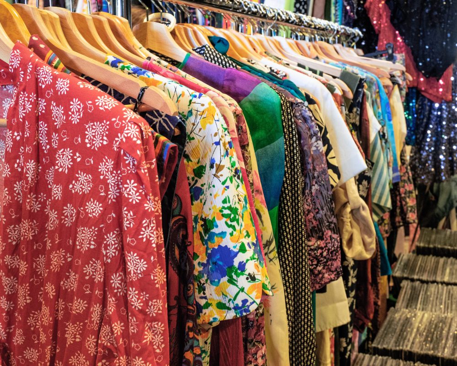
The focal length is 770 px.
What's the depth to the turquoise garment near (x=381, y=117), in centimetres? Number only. 209.0
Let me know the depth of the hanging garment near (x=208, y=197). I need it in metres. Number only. 1.268
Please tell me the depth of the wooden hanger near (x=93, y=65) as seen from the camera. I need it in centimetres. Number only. 128.2
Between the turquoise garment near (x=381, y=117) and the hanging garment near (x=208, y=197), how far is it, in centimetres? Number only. 95.9
